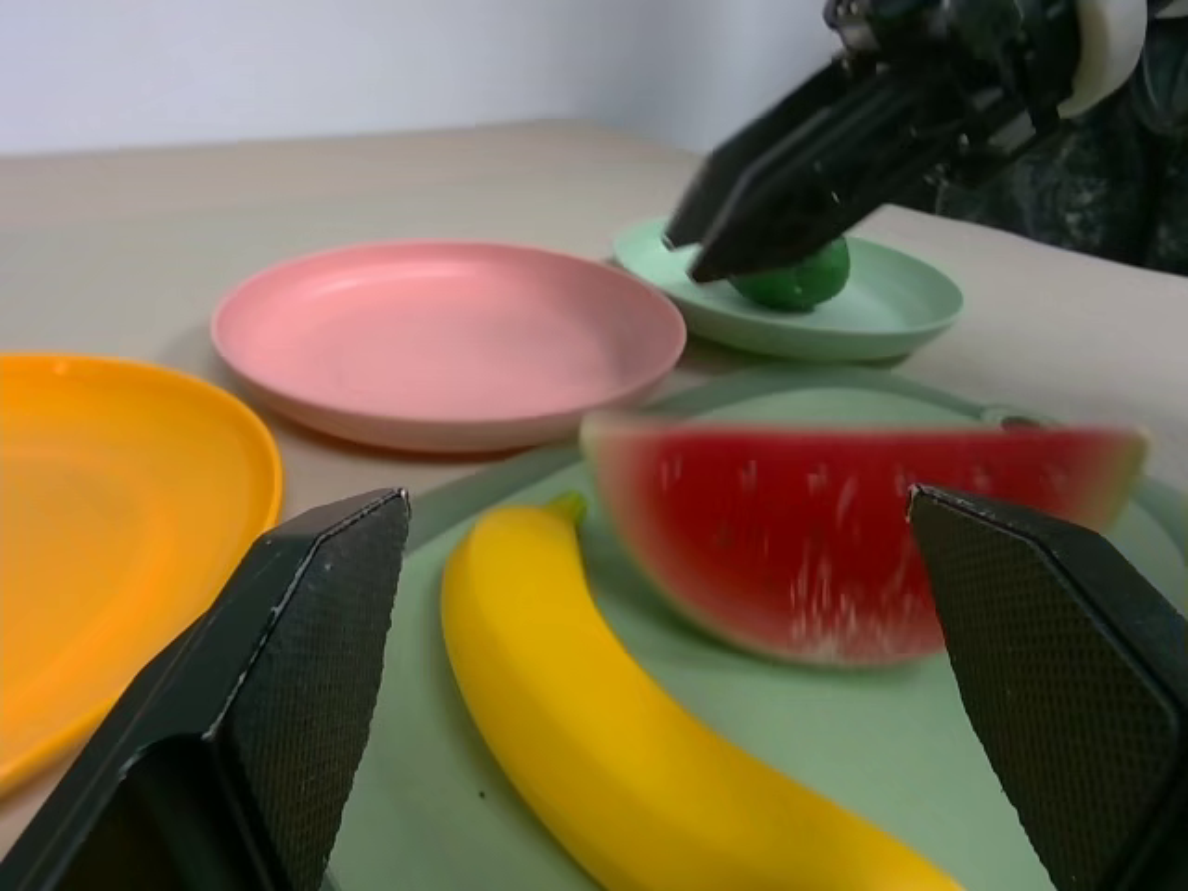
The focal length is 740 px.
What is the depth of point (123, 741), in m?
0.055
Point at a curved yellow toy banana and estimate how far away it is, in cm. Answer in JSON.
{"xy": [654, 802], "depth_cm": 12.6}
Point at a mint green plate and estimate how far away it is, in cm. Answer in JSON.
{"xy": [893, 305], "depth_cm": 42.4}
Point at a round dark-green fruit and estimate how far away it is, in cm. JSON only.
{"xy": [799, 288], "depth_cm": 38.5}
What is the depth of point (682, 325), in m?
0.321
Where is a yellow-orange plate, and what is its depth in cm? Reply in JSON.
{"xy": [138, 472], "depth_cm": 23.0}
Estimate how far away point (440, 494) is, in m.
0.237
